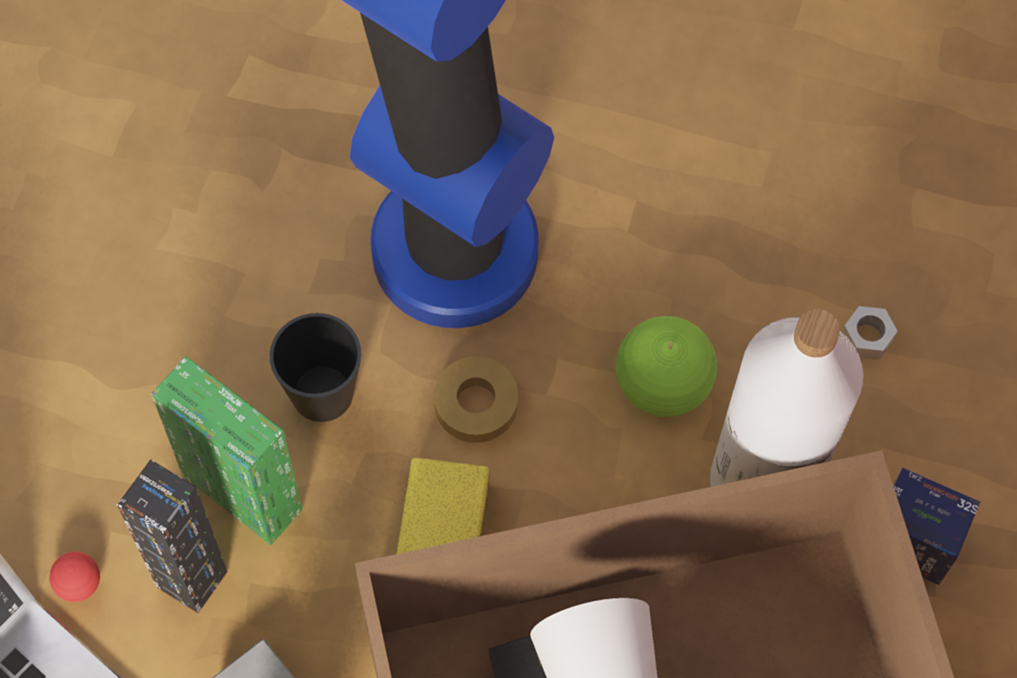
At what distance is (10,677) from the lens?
1.66 metres

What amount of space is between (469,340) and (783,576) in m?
0.33

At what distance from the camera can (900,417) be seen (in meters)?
1.77

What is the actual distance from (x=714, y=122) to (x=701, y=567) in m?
0.41

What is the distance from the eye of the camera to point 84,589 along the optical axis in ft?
5.49

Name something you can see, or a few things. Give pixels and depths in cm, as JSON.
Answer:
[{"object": "sponge", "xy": [442, 503], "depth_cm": 170.1}, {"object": "bottle", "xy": [789, 399], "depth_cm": 150.5}]

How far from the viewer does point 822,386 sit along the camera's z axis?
4.904 feet

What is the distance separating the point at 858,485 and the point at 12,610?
66.8cm

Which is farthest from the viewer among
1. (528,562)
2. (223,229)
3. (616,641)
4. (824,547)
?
(223,229)

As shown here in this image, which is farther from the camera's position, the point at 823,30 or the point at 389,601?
the point at 823,30

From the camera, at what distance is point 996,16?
193.0cm

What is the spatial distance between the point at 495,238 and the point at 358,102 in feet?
0.74

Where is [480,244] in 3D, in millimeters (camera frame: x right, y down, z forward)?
(-22, -74, 1650)

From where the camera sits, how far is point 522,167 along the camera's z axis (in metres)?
1.63

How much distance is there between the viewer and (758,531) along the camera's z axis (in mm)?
1669

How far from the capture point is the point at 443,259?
5.714 feet

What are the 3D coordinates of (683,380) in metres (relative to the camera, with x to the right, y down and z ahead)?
(0.141, 0.034, 1.709)

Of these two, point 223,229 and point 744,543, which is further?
point 223,229
